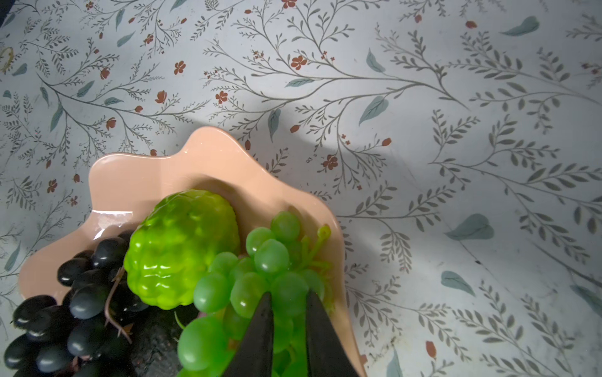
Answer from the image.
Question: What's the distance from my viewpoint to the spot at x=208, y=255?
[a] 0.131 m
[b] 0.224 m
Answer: a

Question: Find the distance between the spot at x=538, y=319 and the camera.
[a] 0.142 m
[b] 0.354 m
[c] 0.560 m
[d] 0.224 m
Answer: a

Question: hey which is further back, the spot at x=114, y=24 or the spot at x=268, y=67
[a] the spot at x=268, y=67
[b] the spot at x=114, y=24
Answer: b

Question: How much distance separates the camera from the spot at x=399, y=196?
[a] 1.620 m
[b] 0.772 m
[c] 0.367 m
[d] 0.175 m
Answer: d

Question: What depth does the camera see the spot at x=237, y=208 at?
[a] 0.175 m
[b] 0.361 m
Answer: a

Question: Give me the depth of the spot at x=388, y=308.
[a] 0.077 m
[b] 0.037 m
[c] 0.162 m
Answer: c

